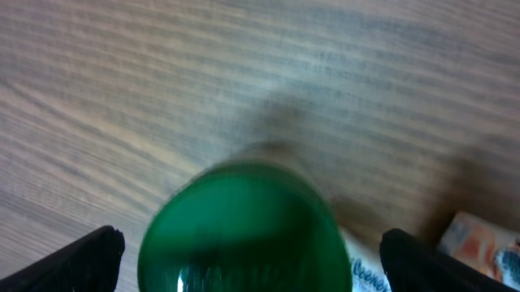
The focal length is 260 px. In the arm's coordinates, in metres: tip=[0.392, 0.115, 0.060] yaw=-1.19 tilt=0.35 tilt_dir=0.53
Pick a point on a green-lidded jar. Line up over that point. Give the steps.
Green-lidded jar: at (242, 236)
Where the gripper would land: (257, 241)
Gap right in the picture ~ -0.004 m
Gap up in the picture ~ 0.010 m
Picture right, in the arm's axes = (cos(yaw), sin(yaw)) = (cos(-1.19), sin(-1.19)) = (0.372, -0.928)
Picture up, in the arm's axes = (-sin(yaw), cos(yaw)) = (0.928, 0.372)
Move = gap right * picture right + gap up * picture up = -0.004 * (0.372, -0.928) + 0.010 * (0.928, 0.372) = (0.008, 0.007) m
Target = tip + move = (0.392, 0.115) + (0.008, 0.007) = (0.400, 0.122) m
Distance to move = sqrt(0.008**2 + 0.007**2) = 0.011 m
Lined up already (within 0.02 m)? 0.011 < 0.02, so yes
